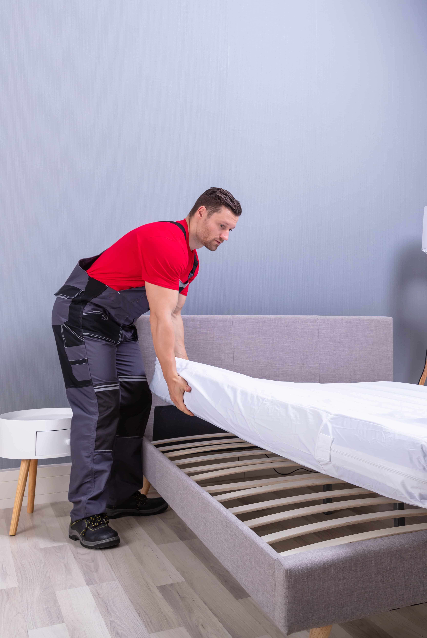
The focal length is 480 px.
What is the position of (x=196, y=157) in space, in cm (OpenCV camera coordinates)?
(-8, -81, 240)

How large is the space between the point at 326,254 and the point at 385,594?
203cm

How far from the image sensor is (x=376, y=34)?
9.32ft

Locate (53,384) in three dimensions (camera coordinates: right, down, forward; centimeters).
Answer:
(-71, 29, 213)

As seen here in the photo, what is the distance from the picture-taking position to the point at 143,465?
6.04ft

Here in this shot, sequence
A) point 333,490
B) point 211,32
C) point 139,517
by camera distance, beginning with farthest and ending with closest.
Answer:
point 211,32 > point 139,517 > point 333,490

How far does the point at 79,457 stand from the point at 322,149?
2077 mm

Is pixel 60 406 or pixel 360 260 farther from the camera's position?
pixel 360 260

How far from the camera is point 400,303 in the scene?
2.91 meters

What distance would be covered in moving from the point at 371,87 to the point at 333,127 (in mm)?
387

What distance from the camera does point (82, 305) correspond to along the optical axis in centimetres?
173

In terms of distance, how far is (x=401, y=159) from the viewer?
9.63 ft

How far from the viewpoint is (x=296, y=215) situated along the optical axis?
2.63 m

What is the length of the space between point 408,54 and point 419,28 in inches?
7.5

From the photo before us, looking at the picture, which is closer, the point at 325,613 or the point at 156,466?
the point at 325,613

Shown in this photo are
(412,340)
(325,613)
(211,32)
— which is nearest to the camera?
(325,613)

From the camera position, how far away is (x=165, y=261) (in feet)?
5.06

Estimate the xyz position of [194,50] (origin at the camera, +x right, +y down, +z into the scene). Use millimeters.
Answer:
(-94, -1345, 2395)

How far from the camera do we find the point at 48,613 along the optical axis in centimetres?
127

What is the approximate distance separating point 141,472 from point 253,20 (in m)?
2.33

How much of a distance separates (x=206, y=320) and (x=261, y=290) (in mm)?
496

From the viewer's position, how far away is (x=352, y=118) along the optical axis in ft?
9.17

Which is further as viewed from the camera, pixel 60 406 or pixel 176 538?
pixel 60 406
